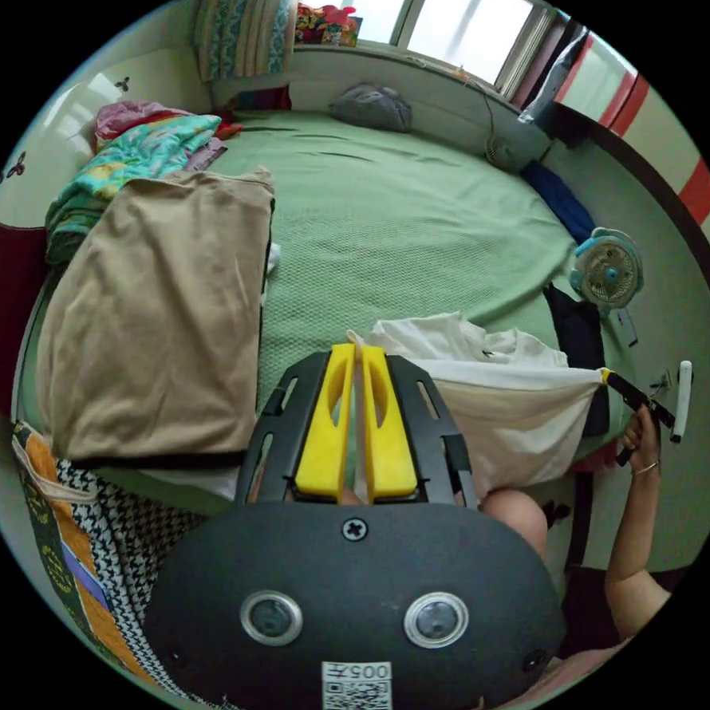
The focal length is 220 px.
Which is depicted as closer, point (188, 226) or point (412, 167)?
point (188, 226)

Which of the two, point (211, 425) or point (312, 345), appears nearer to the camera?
point (211, 425)

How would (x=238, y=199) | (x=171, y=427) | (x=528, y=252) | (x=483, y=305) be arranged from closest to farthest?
(x=171, y=427) < (x=238, y=199) < (x=483, y=305) < (x=528, y=252)

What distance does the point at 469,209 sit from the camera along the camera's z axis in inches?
25.25

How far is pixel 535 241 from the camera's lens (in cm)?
67.0

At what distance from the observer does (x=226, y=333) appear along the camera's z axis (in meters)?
0.246

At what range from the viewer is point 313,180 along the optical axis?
1.762 feet

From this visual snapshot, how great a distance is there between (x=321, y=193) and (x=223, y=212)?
36.7 centimetres

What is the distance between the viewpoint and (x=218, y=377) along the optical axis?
9.45 inches

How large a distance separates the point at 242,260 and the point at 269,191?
0.120 meters

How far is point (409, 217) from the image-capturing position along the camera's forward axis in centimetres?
53.0

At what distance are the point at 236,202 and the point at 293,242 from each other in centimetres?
17.6

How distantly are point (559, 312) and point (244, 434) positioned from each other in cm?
82.9

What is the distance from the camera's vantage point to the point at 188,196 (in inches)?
9.05

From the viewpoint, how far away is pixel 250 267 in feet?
0.864

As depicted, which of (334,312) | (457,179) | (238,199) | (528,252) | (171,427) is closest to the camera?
(171,427)

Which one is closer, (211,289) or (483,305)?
(211,289)

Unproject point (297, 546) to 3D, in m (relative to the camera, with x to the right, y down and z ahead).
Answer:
(-0.015, 0.048, 0.043)

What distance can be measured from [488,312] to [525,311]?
16.3 cm

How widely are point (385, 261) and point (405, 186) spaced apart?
0.414m

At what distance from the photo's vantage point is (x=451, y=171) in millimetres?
792

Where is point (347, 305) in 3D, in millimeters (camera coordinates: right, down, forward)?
(-13, -88, 393)

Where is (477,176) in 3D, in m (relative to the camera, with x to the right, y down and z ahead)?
(0.633, -0.941, 0.845)
